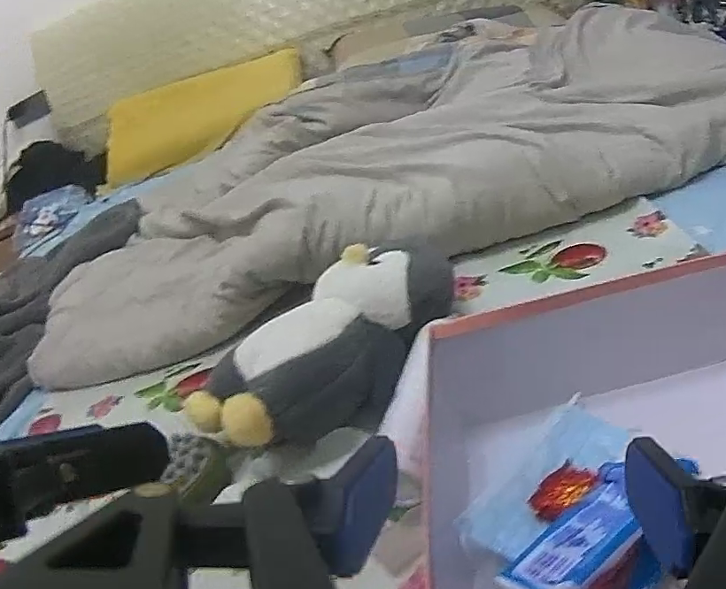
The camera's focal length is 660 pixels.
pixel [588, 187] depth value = 822mm
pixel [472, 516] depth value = 466mm
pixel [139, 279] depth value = 1010mm
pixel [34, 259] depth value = 1340mm
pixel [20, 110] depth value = 2068mm
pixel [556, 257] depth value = 792mm
